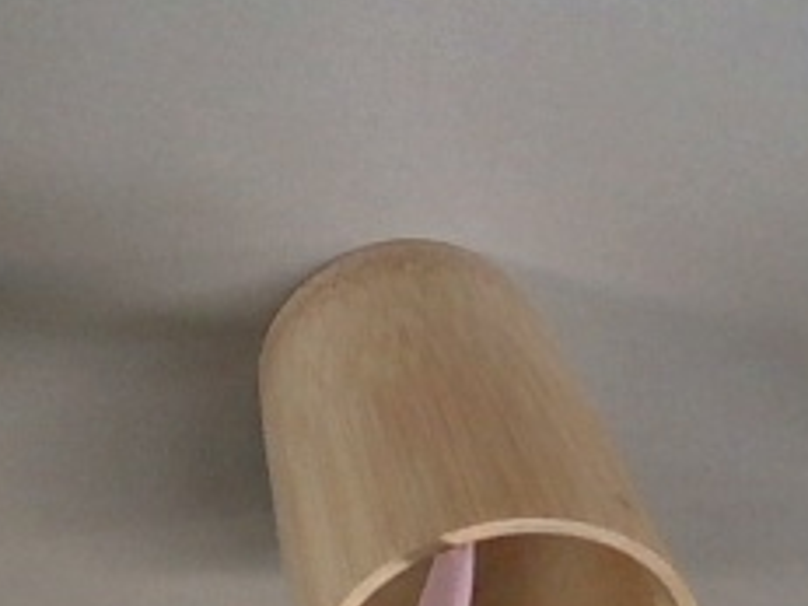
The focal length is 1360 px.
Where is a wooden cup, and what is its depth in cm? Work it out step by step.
Position in the image: (428, 422)
Opposite edges: (287, 562), (635, 501)
Span in pixels = sqrt((635 - 287)^2 + (562 - 501)^2) = 353 px
Real span: about 7.1 cm
Distance = focal length * real span / span in pixels = 1360 * 7.1 / 353 = 27.4 cm
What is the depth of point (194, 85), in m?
0.32
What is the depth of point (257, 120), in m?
0.32
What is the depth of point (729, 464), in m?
0.41
